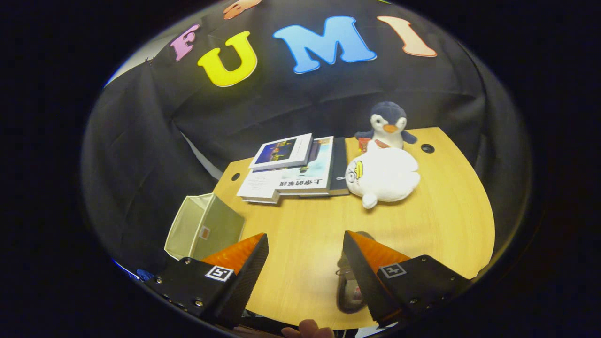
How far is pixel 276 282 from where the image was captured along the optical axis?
1.011ft

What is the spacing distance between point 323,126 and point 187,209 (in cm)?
71.8

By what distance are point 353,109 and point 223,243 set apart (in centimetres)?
75.6

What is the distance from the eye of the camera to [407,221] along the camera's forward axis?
0.317 m

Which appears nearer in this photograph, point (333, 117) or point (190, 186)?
point (333, 117)

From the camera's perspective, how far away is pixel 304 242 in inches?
15.18

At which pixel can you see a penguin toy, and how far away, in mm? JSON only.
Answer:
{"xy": [388, 123], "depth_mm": 333}

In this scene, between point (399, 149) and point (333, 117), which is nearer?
point (399, 149)

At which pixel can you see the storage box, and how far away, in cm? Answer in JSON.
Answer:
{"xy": [203, 226], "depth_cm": 32.6}

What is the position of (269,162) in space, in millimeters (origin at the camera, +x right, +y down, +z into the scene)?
(-132, -54, 549)

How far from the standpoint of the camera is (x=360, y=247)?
0.108 m

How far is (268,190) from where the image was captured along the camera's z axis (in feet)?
1.579

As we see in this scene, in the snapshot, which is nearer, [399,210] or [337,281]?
[337,281]

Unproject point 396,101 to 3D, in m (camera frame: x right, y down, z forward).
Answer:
(0.384, -0.358, 0.501)

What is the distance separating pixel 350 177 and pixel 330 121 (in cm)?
38.7

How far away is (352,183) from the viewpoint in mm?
398

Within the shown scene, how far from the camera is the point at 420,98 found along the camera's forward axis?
17.41 inches

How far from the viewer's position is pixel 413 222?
1.006ft

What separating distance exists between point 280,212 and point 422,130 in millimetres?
736

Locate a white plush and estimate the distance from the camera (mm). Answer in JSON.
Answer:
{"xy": [384, 174], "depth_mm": 329}
